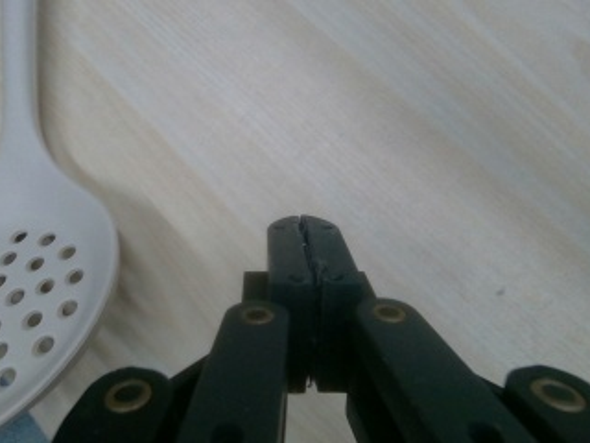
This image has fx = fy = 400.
Input: what depth is point (x=205, y=24) at
Output: 0.177 meters
Input: Range to point (x=491, y=183)?
Output: 0.161 meters
Input: Point (x=502, y=109): more than 0.11 meters from the lens or not? (yes/no)
Output: Yes
Input: Depth of point (x=128, y=288) from the viewer?
Output: 0.156 meters
Input: Under 0.2 meters from the camera, point (x=11, y=366)? (yes/no)
Output: Yes
